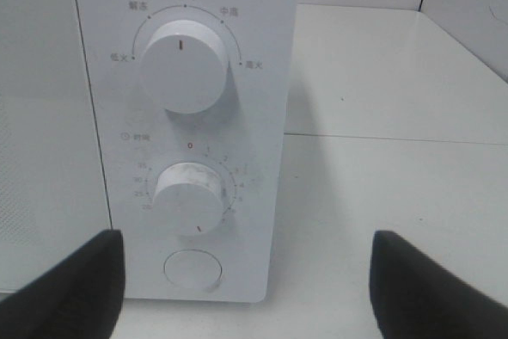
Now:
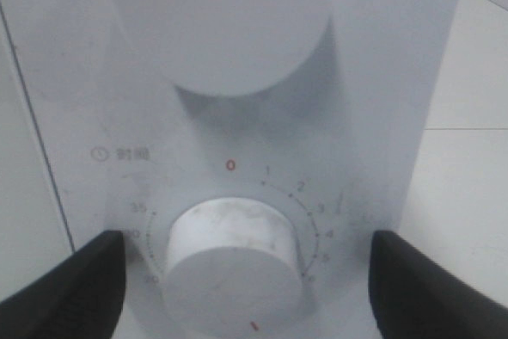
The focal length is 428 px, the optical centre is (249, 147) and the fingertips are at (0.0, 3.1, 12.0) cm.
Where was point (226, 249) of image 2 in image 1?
[184, 185]
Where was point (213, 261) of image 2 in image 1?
[178, 191]
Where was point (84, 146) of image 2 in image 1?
[118, 132]
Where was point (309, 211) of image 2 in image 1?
[230, 171]
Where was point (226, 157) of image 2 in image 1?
[187, 141]
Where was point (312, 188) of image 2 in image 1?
[231, 160]
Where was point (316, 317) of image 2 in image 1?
[237, 234]
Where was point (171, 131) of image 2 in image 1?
[161, 127]
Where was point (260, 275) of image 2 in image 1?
[201, 199]
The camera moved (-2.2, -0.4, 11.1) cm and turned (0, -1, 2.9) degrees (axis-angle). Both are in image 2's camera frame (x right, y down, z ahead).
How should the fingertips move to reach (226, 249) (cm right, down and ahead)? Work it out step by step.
Same point in image 1: (184, 185)
Lens distortion: small
With the camera's turn undone = (184, 185) rotated by (0, 1, -2.9) degrees = (194, 188)
Disparity in y = 188 - 249 = -61 px
Pixels from centre = 188 - 147 = 41 px
Depth = (focal length * move down - pixels from centre * move ahead) / disparity = (428 * (-0.4) - 41 * 11.1) / (-61) = (-171.2 - 455.1) / (-61) = -626.3 / (-61) = 10.3 cm
Right of the camera = (x - centre x) * depth / focal length = (226 - 249) * 10.3 / 428 = -0.6 cm
Down from the camera = (y - centre y) * depth / focal length = (249 - 147) * 10.3 / 428 = 2.5 cm
From the fingertips = (right, down, depth) - fingertips = (-0.6, 2.5, 10.3) - (0.0, 3.1, 12.0) = (-0.6, -0.6, -1.7) cm
If I closed now, would that point be between the fingertips? maybe
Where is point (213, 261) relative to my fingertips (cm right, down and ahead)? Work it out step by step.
Same point in image 1: (178, 191)
Lens distortion: small
With the camera's turn undone = (178, 191) rotated by (0, 1, -2.9) degrees = (188, 194)
Disparity in y = 194 - 261 = -67 px
Pixels from centre = 194 - 147 = 47 px
Depth = (focal length * move down - pixels from centre * move ahead) / disparity = (428 * (-0.4) - 47 * 11.1) / (-67) = (-171.2 - 521.7) / (-67) = -692.9 / (-67) = 10.3 cm
Right of the camera = (x - centre x) * depth / focal length = (213 - 249) * 10.3 / 428 = -0.9 cm
Down from the camera = (y - centre y) * depth / focal length = (261 - 147) * 10.3 / 428 = 2.7 cm
From the fingertips = (right, down, depth) - fingertips = (-0.9, 2.7, 10.3) - (0.0, 3.1, 12.0) = (-0.9, -0.4, -1.7) cm
If I closed now, would that point be between the fingertips? yes
